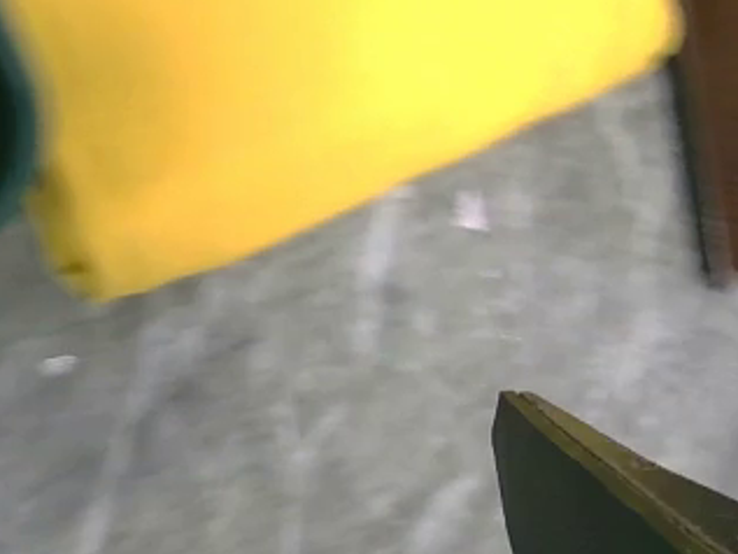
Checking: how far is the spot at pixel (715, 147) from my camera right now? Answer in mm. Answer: Roughly 421 millimeters from the viewpoint.
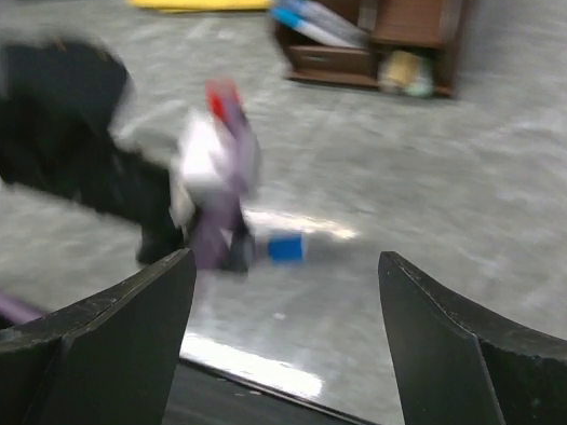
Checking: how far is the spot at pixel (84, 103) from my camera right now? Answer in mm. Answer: Roughly 226 millimeters from the viewpoint.
